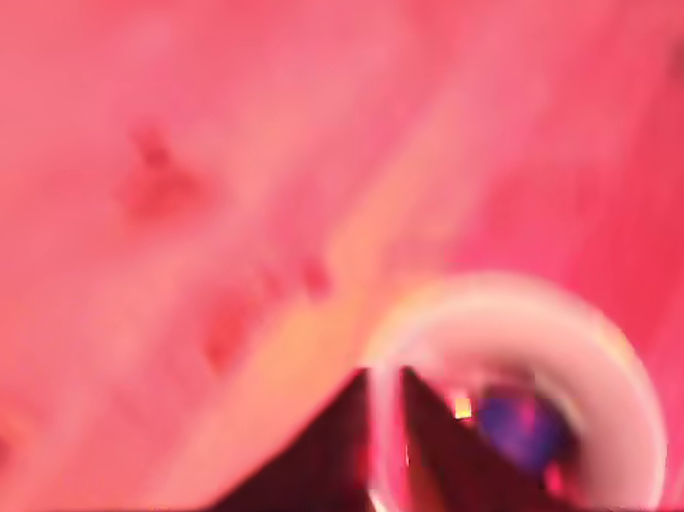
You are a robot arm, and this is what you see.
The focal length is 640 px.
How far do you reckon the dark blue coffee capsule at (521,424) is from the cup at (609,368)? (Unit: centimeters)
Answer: 4.6 centimeters
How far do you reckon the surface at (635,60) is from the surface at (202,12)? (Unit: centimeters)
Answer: 21.9 centimeters
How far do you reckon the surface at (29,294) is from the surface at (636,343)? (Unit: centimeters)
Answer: 24.8 centimeters
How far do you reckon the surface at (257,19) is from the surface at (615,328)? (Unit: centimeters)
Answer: 22.7 centimeters
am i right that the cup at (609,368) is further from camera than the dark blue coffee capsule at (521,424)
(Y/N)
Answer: N
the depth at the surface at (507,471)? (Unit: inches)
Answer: 3.5 inches
